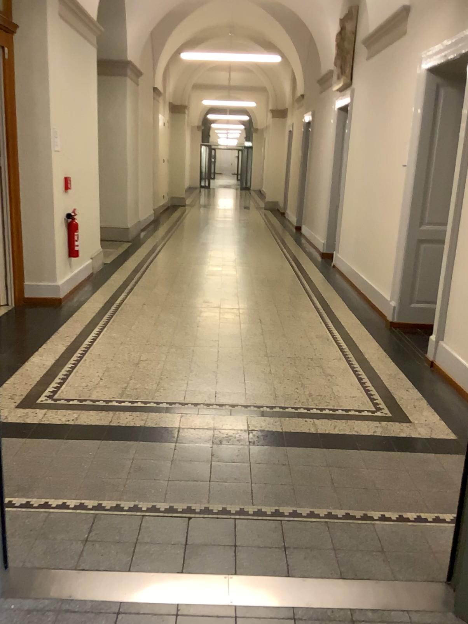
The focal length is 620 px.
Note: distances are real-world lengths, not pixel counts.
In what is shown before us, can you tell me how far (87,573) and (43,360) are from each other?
2623 mm

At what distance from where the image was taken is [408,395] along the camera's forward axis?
4.21 meters

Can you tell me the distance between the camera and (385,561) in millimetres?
2440

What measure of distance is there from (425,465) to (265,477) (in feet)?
2.83

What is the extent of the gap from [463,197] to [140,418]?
283cm

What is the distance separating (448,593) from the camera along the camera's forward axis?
2.22 meters

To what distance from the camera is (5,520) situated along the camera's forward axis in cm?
258

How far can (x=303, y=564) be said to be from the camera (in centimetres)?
240

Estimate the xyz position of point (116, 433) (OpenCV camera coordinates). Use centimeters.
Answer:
(-67, 69, 350)

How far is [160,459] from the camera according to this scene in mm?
3219

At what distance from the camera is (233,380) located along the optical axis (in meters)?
4.40

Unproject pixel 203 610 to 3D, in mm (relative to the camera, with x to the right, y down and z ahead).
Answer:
(-103, 1024, 2116)

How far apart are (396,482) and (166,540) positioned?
3.97 ft

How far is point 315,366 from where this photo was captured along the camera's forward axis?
187 inches

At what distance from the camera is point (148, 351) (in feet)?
16.3

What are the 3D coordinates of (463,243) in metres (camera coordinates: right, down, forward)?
(1.69, -0.50, 4.59)

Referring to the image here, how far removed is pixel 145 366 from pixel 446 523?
2532 millimetres
